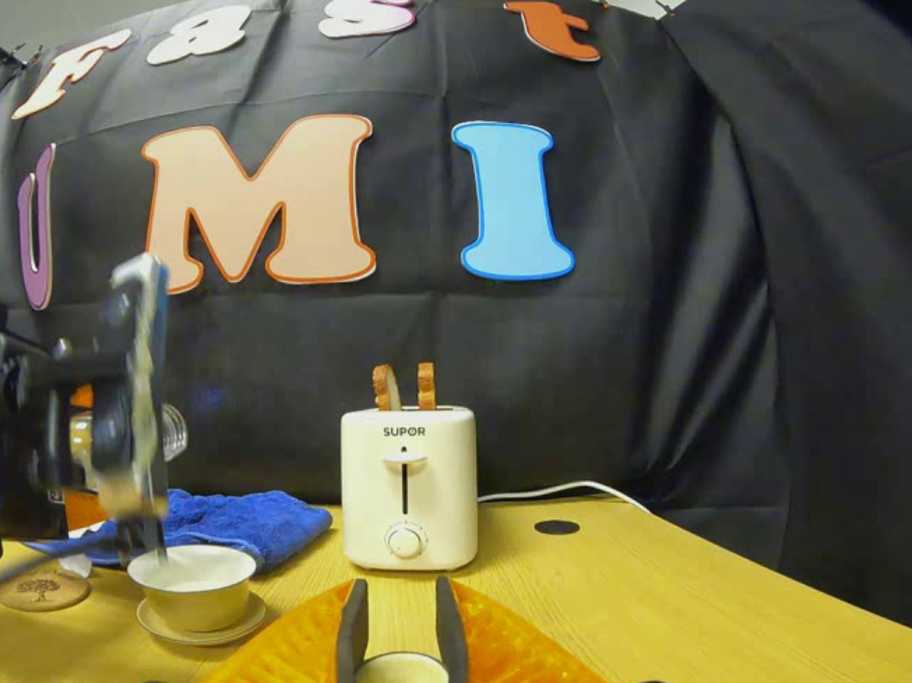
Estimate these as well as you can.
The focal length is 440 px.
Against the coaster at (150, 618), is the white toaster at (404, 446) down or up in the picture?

up

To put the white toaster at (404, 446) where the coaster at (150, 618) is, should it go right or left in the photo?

left

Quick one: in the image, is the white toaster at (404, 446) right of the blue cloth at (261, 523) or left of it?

right

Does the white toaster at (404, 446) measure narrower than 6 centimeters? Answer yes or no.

no

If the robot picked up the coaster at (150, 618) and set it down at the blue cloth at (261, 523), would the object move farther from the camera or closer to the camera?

farther

